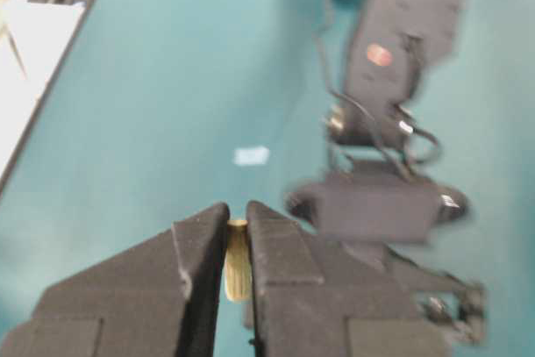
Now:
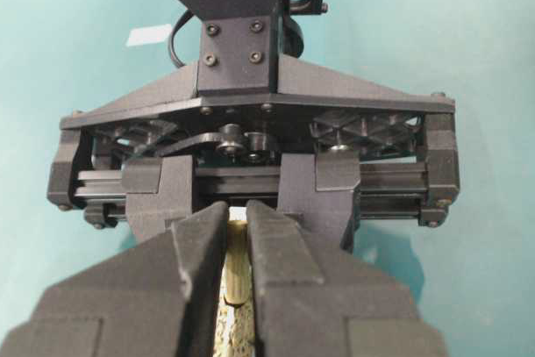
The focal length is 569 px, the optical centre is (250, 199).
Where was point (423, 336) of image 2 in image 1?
on the gripper
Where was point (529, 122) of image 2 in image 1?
[516, 257]
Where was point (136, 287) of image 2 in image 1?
on the gripper
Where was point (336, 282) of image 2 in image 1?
on the gripper
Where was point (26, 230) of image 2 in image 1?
hidden
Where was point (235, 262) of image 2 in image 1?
moved
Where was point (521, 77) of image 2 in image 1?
[513, 219]
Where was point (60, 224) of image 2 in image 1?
hidden
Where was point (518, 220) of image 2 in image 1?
[504, 332]
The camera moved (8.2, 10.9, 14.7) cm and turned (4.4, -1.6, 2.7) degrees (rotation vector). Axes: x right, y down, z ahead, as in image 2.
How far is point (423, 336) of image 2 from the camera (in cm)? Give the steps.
Match in image 1: it moves with the camera, so can't triangulate
Estimated depth ~ 7.8 cm
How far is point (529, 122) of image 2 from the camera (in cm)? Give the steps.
Match in image 1: (516, 257)
Lens distortion: small
Without the rotation = (516, 257) rotated by (-4.4, 1.6, -2.7) degrees = (542, 289)
Disparity in y = 289 - 122 = 167 px
Pixels from centre = 289 - 199 = 90 px
Depth = (focal length * move down - pixels from centre * move ahead) / disparity = (569 * 10.9 - 90 * 14.7) / 167 = (6202.1 - 1323) / 167 = 4879.1 / 167 = 29.2 cm
